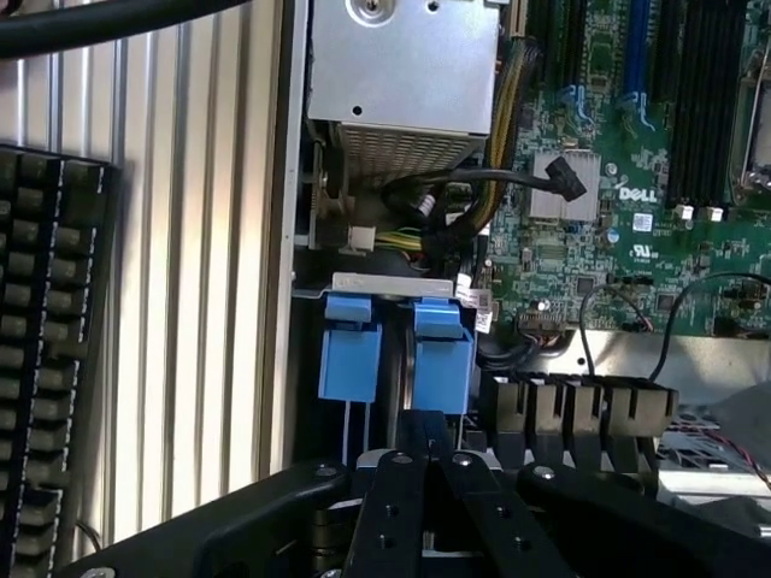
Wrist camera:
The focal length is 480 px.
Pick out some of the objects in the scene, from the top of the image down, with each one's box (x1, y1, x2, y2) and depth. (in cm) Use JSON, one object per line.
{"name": "green motherboard", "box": [482, 0, 771, 336], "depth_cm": 31.8}
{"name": "silver metal power supply", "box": [308, 0, 508, 184], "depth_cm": 15.8}
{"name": "black memory slot", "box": [667, 0, 748, 207], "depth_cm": 31.1}
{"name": "black memory slot", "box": [651, 0, 682, 102], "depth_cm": 30.6}
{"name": "black memory slot", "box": [560, 0, 588, 88], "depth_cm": 30.0}
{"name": "black memory slot", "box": [528, 0, 559, 83], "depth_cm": 29.8}
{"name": "black keyboard", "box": [0, 146, 117, 578], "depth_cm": 28.6}
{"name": "silver heat sink", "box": [528, 151, 601, 223], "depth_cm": 29.9}
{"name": "black cable connector", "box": [546, 157, 587, 202], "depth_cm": 24.6}

